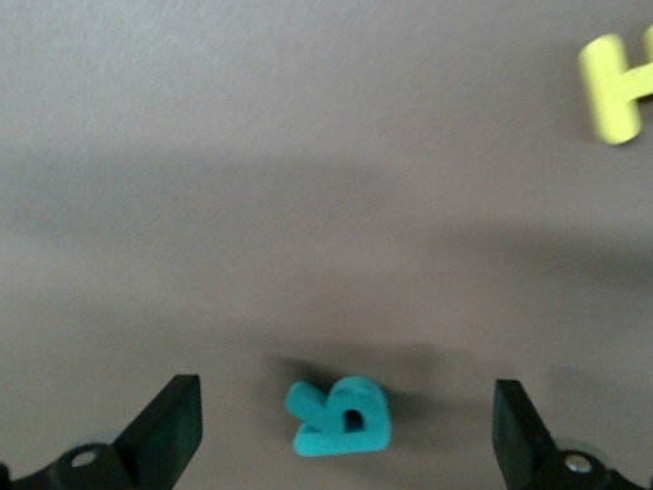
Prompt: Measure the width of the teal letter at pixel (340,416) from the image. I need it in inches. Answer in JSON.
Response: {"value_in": 1.2}

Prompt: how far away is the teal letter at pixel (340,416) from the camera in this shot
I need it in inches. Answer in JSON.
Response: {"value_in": 6.8}

